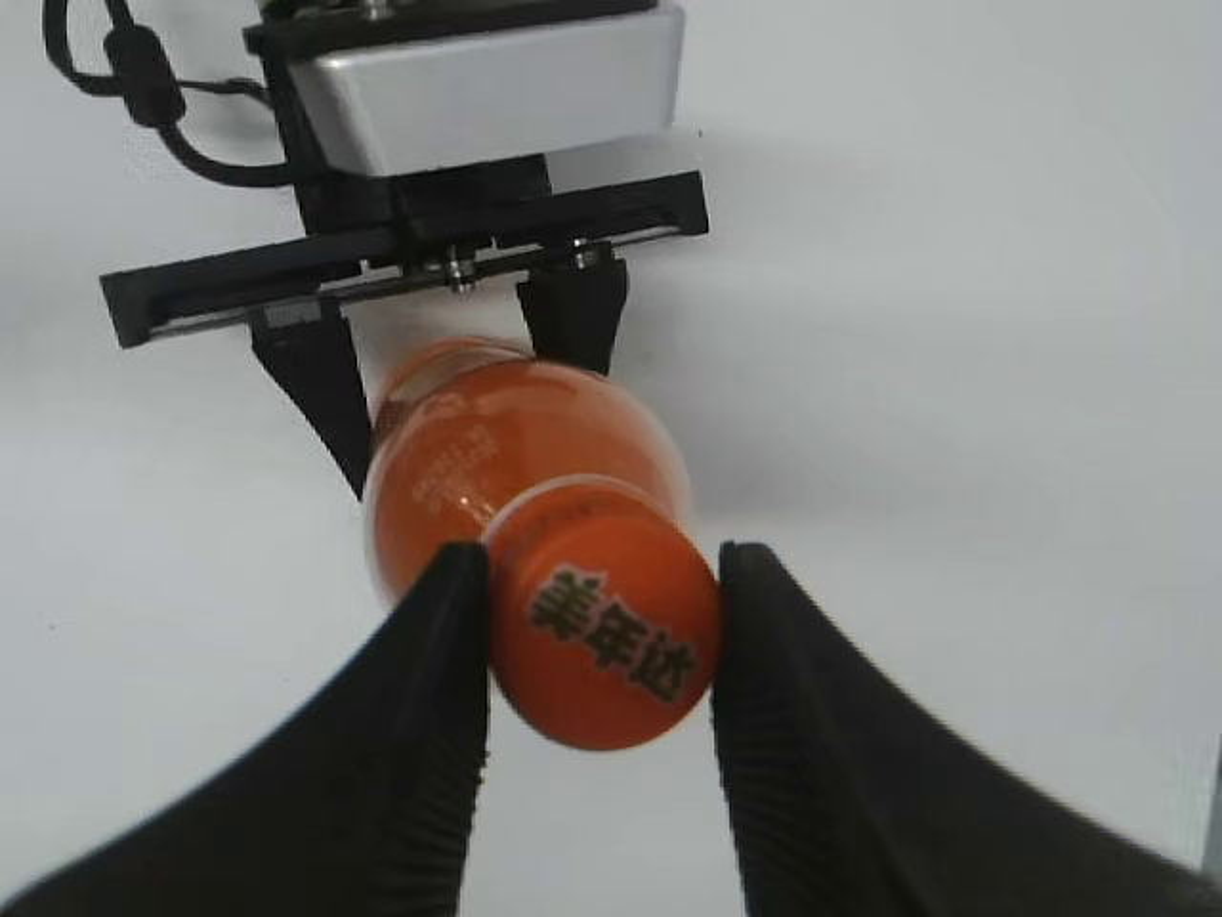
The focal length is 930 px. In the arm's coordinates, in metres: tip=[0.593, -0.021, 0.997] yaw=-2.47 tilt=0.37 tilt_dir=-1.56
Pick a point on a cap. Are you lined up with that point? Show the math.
Cap: pixel (602, 631)
Spot straight below the gripper: (606, 620)
Error right in the picture ~ -0.004 m
Error up in the picture ~ 0.003 m
Picture right, in the arm's axes = (cos(yaw), sin(yaw)) = (cos(-2.47), sin(-2.47)) = (-0.783, -0.622)
Picture up, in the arm's axes = (-sin(yaw), cos(yaw)) = (0.622, -0.783)
Move = error right * picture right + error up * picture up = -0.004 * (-0.783, -0.622) + 0.003 * (0.622, -0.783) = (0.005, 0.000) m
New position = tip + move = (0.593, -0.021) + (0.005, 0.000) = (0.598, -0.021) m
Length of the move = sqrt(0.005**2 + 0.000**2) = 0.005 m
Lined up (within 0.02 m)? 0.005 < 0.02, so yes
